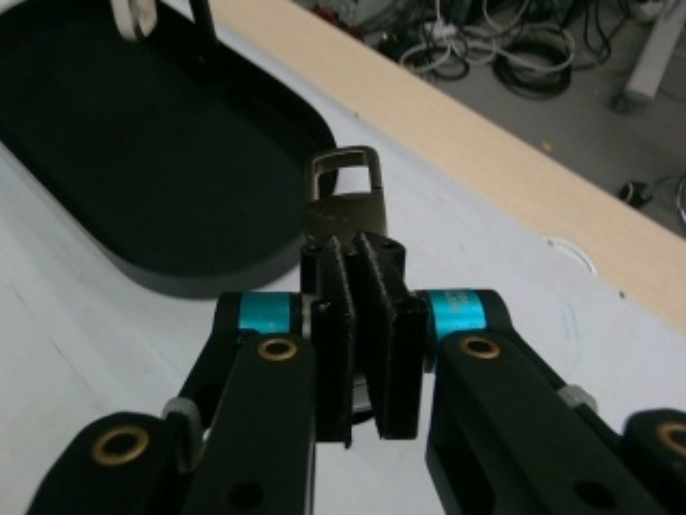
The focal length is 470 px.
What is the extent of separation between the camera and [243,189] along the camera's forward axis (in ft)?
0.944

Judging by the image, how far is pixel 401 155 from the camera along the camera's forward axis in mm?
316

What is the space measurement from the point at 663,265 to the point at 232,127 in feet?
0.965

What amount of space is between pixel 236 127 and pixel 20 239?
153mm

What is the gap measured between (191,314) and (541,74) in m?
1.365

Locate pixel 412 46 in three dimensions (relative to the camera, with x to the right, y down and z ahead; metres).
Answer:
(0.195, -0.600, 1.343)

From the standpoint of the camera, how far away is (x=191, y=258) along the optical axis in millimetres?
261

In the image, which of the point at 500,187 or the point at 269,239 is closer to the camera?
the point at 269,239

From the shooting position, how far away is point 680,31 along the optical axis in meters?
1.355

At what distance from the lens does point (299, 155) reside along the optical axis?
0.302m

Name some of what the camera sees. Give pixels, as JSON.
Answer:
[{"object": "small dark metal tag", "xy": [350, 219]}, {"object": "black oval tray", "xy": [200, 267]}]

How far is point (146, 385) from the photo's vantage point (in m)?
0.226

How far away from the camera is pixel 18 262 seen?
25.1 centimetres

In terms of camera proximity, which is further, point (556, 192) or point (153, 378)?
point (556, 192)

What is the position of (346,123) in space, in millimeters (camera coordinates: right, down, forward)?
(2, -94, 328)

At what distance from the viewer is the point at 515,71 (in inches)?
52.51

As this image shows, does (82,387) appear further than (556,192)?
No

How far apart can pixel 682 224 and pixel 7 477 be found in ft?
3.893
